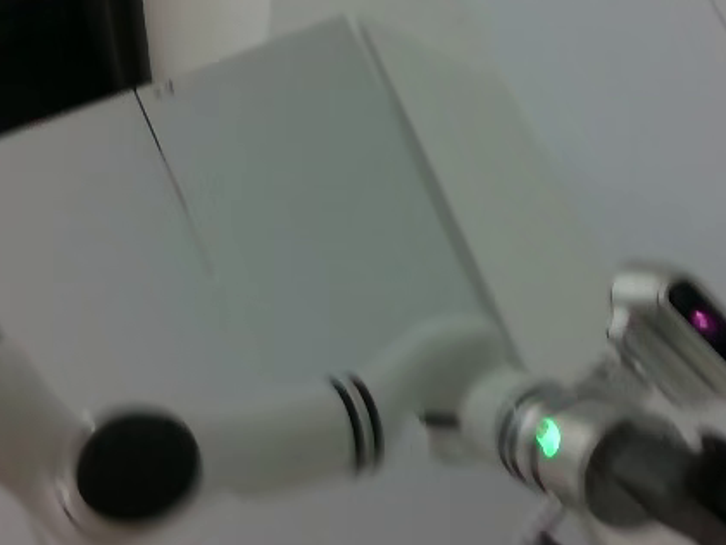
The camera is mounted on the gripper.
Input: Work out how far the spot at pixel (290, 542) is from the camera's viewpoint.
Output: 1265 millimeters
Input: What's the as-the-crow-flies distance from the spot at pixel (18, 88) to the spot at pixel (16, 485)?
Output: 4961 millimeters
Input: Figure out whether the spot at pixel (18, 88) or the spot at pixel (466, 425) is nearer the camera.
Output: the spot at pixel (466, 425)
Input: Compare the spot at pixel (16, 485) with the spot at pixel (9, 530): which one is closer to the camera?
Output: the spot at pixel (16, 485)
